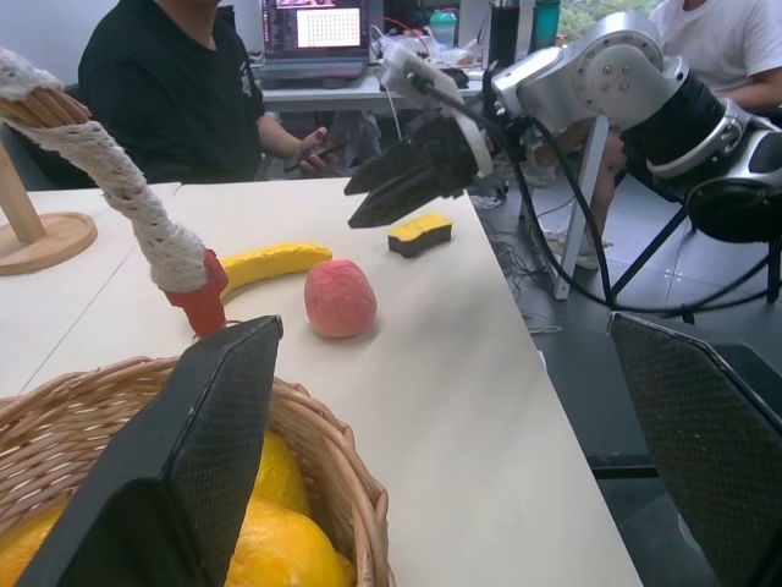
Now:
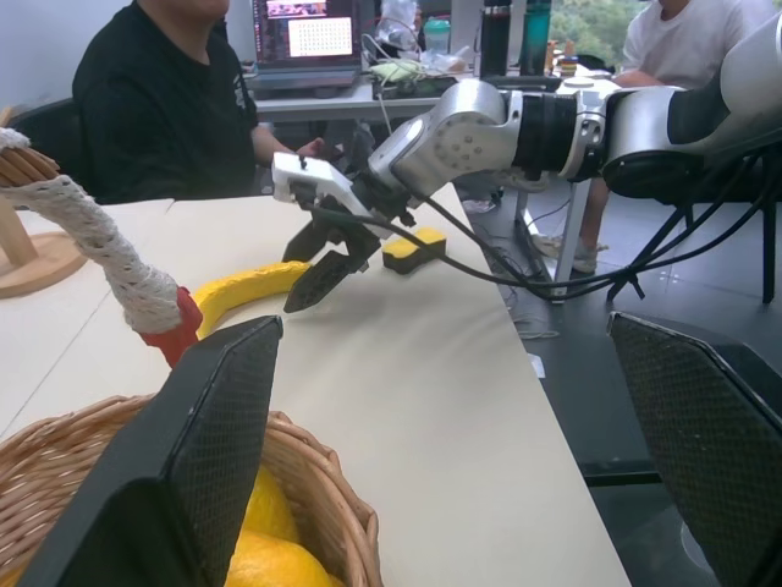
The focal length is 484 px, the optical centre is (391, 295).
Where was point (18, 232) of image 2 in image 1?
[28, 211]
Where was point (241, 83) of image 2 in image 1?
[247, 71]
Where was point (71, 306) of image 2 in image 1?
[79, 284]
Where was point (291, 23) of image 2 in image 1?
[299, 13]
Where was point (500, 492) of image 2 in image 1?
[508, 468]
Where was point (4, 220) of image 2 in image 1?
[14, 198]
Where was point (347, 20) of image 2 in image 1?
[356, 11]
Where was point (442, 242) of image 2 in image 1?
[447, 228]
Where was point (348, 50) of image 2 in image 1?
[356, 41]
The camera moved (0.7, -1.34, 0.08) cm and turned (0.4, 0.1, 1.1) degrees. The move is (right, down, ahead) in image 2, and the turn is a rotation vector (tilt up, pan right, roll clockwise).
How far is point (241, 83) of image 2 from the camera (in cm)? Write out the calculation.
Same point in image 1: (247, 71)
Lens distortion: small
Without the rotation = (247, 71) rotated by (-0.4, -0.1, -1.1) degrees = (242, 78)
Shift in y = 78 - 83 = -5 px, too small to triangulate
Depth by eye ≈ 109.6 cm
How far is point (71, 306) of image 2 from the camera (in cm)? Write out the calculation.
Same point in image 1: (79, 284)
Lens distortion: small
Without the rotation = (79, 284) rotated by (-0.4, -0.1, -1.1) degrees = (78, 293)
Shift in y = 293 - 306 = -13 px
Pixels from centre = 293 - 295 = -2 px
Depth = (focal length * move down - pixels from centre * move ahead) / shift = (484 * (-1.34) - (-2) * 0.08) / (-13) = (-648.56 - (-0.16)) / (-13) = -648.4 / (-13) = 49.9 cm
